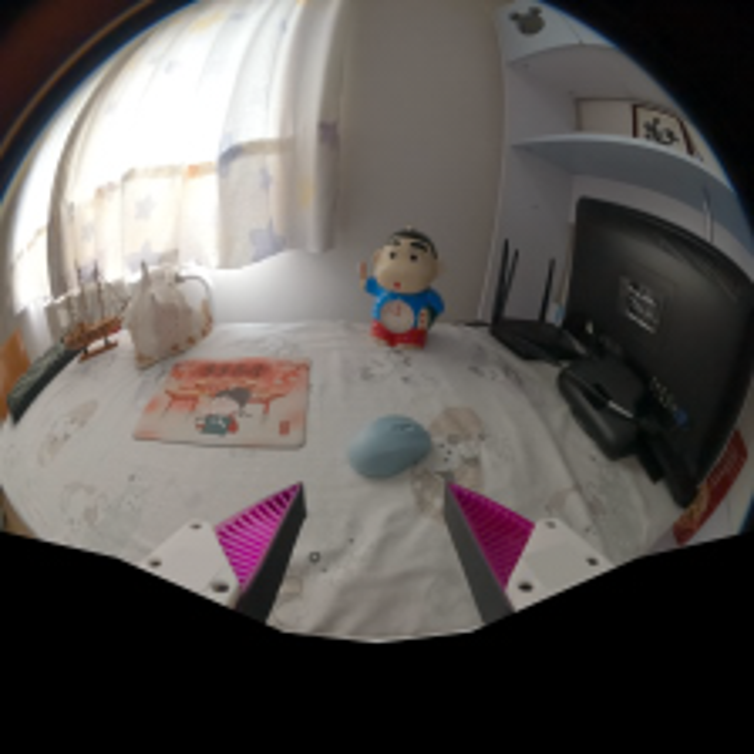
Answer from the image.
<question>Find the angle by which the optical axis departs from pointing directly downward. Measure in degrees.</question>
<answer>56</answer>
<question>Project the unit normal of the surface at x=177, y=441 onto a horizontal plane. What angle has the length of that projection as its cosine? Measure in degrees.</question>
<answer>90</answer>
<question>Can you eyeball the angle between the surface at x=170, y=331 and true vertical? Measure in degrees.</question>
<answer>2</answer>
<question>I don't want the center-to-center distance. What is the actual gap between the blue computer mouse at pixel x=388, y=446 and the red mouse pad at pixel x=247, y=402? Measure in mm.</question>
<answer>62</answer>
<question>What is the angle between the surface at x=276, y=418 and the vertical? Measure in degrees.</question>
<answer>89</answer>
